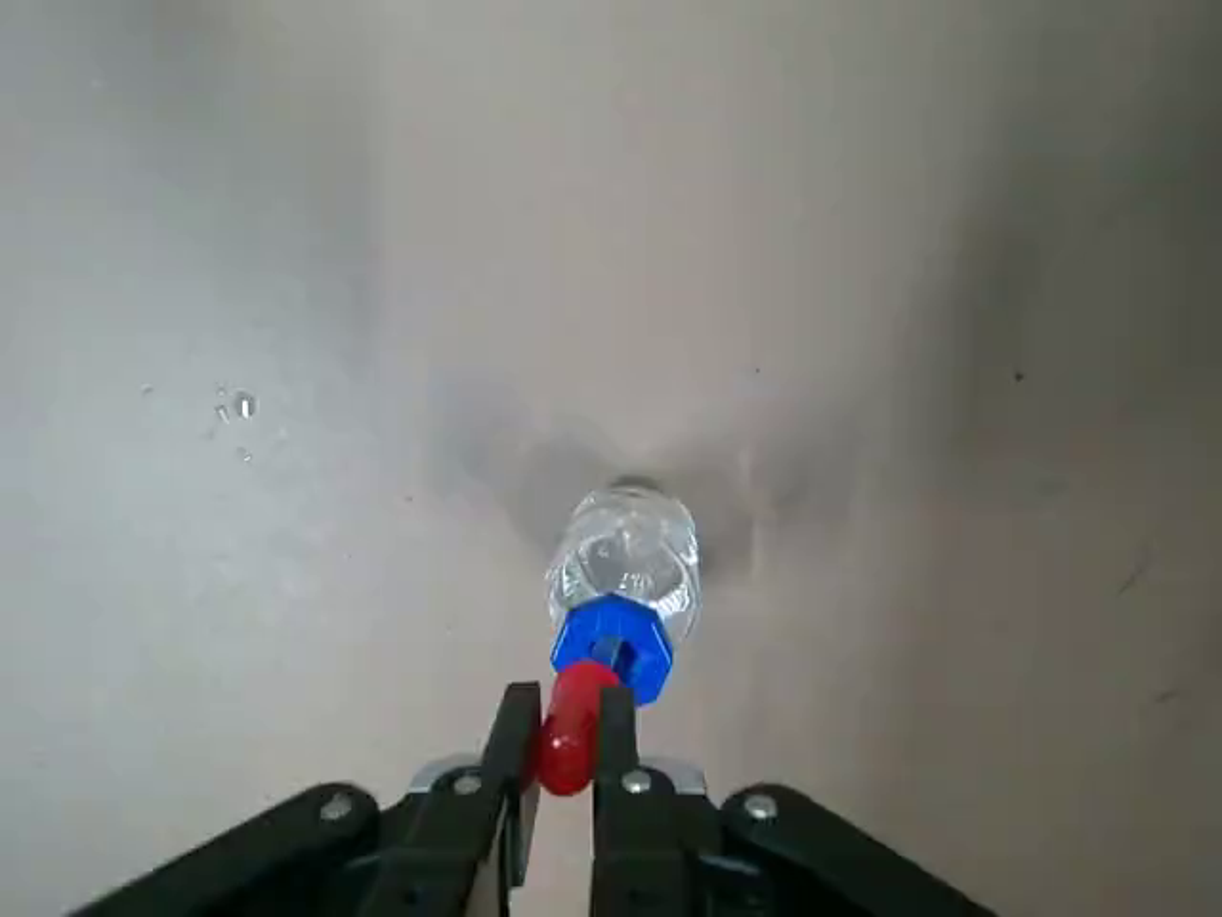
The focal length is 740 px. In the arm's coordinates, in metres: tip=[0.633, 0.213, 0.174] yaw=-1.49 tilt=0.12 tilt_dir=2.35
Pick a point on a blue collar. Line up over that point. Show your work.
Blue collar: at (615, 646)
Spot straight below the gripper: (604, 607)
Gap right in the picture ≈ 0.004 m
Gap up in the picture ≈ -0.010 m
Picture right, in the arm's axes = (cos(yaw), sin(yaw)) = (cos(-1.49), sin(-1.49)) = (0.081, -0.997)
Picture up, in the arm's axes = (-sin(yaw), cos(yaw)) = (0.997, 0.081)
Move = gap right × picture right + gap up × picture up = 0.004 × (0.081, -0.997) + (-0.010) × (0.997, 0.081) = (-0.010, -0.005) m
Target = tip + move = (0.633, 0.213) + (-0.010, -0.005) = (0.623, 0.208) m
Distance to move = √((-0.010)² + (-0.005)²) = 0.011 m
Lined up already (within 0.02 m)? 0.011 < 0.02, so yes
